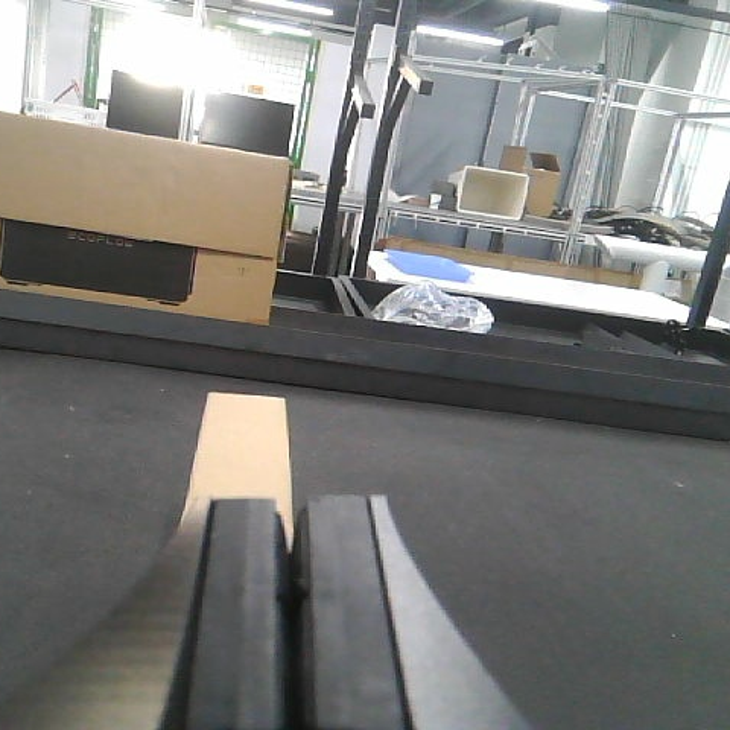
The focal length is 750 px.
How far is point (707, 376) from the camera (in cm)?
131.5
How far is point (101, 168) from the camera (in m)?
0.95
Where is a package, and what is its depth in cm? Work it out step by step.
Location: (25, 204)
Edge pixels: (80, 297), (104, 129)
Span in the image = sqrt((104 - 80)^2 + (297 - 129)^2) = 170 px
Actual span ≈ 21.9 cm
Distance = focal length * actual span / span in the image = 750 * 21.9 / 170 = 96.6 cm
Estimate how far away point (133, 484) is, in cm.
68.3
